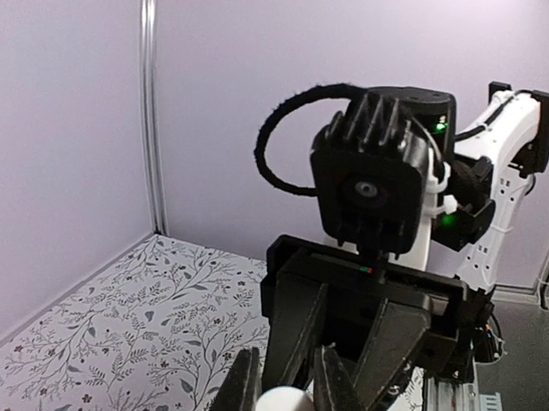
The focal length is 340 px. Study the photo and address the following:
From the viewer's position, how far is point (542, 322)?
0.55 metres

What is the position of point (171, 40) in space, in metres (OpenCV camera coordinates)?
(-0.258, -0.403, 0.750)

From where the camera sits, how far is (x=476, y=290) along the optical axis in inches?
17.49

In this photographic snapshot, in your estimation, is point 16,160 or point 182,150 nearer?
point 16,160

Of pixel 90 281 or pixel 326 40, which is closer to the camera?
pixel 326 40

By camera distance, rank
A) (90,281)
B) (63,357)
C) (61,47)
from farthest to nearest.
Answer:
(90,281), (61,47), (63,357)

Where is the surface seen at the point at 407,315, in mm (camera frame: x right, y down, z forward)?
(53, 44, 125)

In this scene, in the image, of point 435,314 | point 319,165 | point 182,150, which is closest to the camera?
point 319,165

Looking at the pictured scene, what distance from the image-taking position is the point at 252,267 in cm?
78.1

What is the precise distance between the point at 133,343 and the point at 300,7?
28.36 inches

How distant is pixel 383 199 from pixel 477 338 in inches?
20.30

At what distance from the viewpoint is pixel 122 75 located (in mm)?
730

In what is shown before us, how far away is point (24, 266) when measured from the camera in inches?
21.75

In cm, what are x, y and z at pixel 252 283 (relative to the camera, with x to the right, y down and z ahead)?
(-4.8, 16.7, 72.3)

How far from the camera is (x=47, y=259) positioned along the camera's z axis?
1.998ft

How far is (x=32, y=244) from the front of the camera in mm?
570

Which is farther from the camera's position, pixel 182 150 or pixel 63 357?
pixel 182 150

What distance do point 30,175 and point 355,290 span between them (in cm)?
65.7

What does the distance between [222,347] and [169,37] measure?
70.6 centimetres

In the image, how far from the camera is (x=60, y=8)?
512 millimetres

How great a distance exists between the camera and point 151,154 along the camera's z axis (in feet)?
2.86

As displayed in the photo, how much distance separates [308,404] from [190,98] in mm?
812

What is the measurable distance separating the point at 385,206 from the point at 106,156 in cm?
77.8
